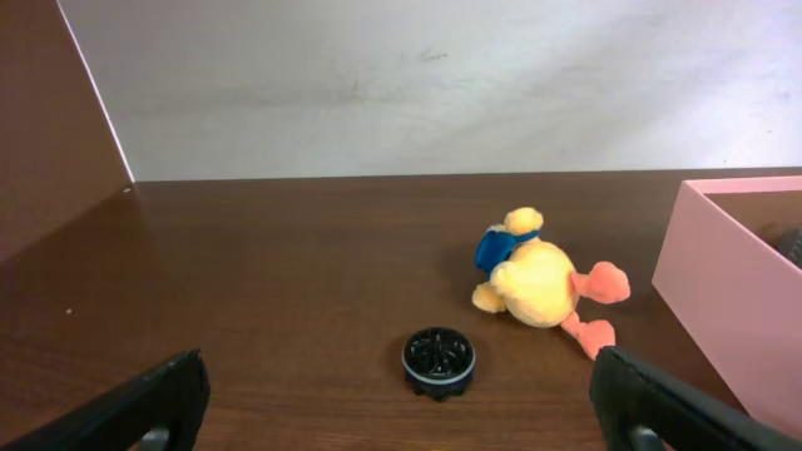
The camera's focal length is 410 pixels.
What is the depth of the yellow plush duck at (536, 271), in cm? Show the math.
True span ~ 10.9 cm
Edge pixels: (479, 246), (606, 302)
Span in pixels = sqrt((606 - 479)**2 + (302 - 246)**2) = 139 px
Depth = focal length * true span / span in pixels = 410 * 10.9 / 139 = 32.2 cm
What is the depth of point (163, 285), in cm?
42.4
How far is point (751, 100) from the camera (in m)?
0.525
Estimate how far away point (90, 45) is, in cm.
58.1
